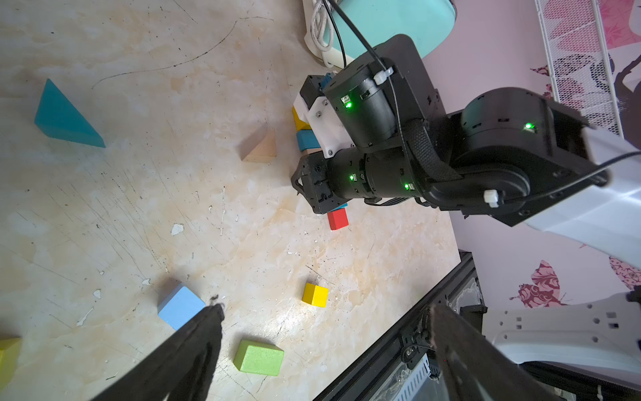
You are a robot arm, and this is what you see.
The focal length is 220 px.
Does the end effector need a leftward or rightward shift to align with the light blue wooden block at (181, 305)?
left
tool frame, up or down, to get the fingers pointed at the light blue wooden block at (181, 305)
down
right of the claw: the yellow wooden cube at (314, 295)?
no
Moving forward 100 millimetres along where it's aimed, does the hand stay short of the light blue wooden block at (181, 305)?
no
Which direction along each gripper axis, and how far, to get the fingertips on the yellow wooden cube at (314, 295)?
left: 10 millimetres; down: 178 millimetres; forward: 159 millimetres
